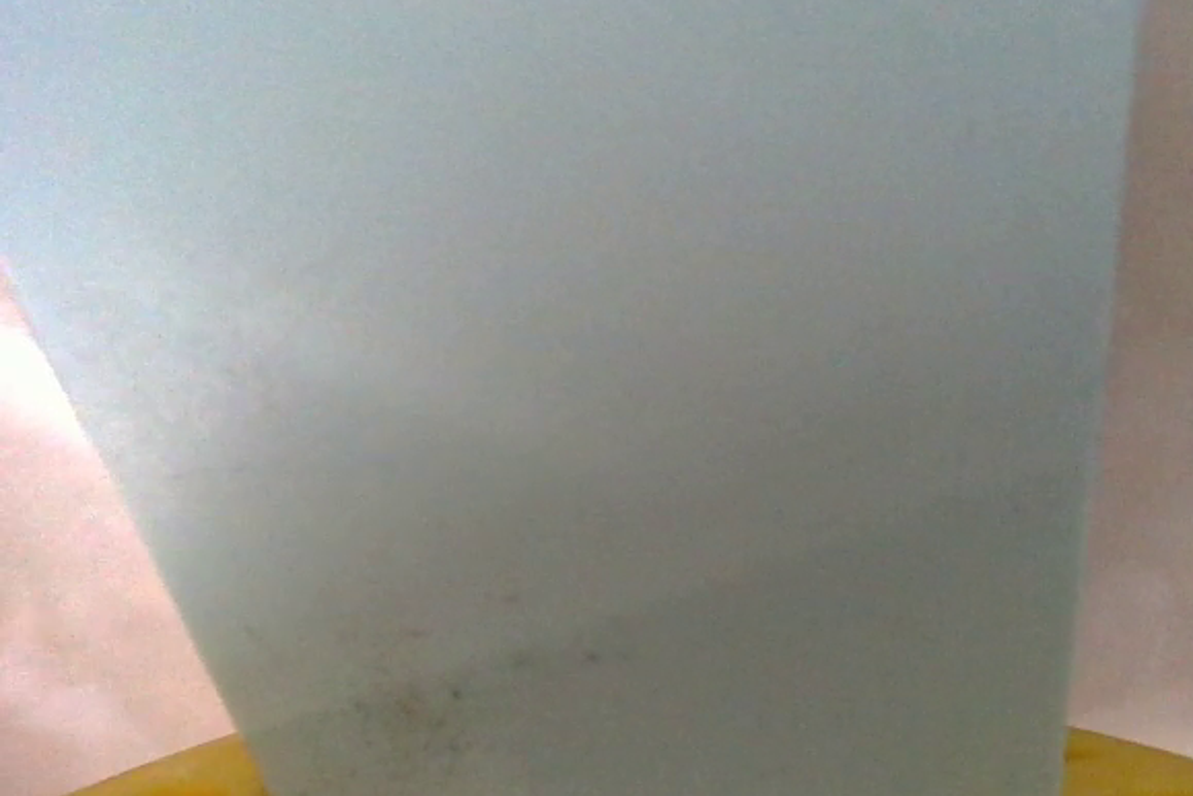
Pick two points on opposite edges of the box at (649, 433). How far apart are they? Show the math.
Physical size ≈ 6.6 cm
Opposite edges: (91, 433), (1093, 433)
Apparent size = 1093 − 91 = 1002 px
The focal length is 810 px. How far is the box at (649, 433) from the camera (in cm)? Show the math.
Distance from the camera = focal length × physical size ÷ apparent size = 810 × 6.6 ÷ 1002 = 5.3 cm
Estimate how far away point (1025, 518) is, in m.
0.055
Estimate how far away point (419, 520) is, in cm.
5.6
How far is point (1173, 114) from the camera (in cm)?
7.0
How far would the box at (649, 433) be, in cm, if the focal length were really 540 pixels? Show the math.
Distance from the camera = focal length × physical size ÷ apparent size = 540 × 6.6 ÷ 1002 = 3.6 cm
